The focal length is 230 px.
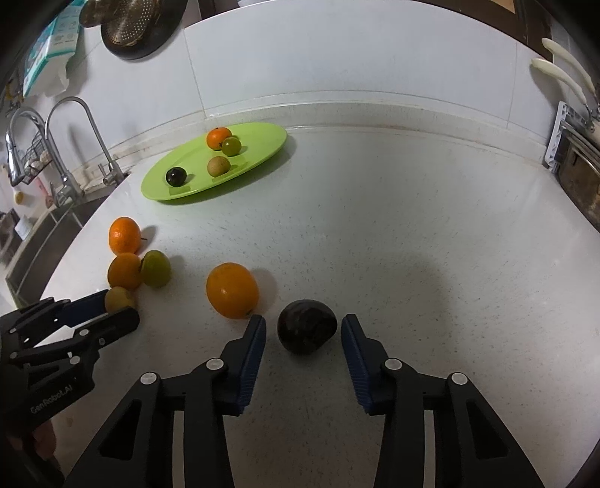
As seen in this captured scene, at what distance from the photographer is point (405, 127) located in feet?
1.038

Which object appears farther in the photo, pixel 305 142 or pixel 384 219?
pixel 305 142

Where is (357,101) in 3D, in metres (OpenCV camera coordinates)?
(0.088, -0.253, 0.304)

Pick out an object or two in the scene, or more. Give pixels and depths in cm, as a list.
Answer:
- dark round fruit (306, 327): 10.7 cm

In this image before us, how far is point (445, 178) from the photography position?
0.219 meters

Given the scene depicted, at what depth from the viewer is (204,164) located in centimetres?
29.0

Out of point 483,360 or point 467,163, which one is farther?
point 467,163

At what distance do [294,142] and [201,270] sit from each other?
23.7 centimetres

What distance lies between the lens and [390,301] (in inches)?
5.37

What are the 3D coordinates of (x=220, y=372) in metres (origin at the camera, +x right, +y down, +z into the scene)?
(-0.029, 0.040, 0.070)

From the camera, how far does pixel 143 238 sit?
0.205 meters

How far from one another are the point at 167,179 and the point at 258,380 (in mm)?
258

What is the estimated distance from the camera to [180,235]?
20.1cm

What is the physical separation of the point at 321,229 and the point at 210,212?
117 millimetres

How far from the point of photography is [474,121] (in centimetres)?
26.8

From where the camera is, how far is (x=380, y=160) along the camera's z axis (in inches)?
9.88

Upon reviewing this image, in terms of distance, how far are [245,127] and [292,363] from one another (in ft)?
1.208

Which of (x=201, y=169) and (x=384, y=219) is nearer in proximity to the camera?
(x=384, y=219)
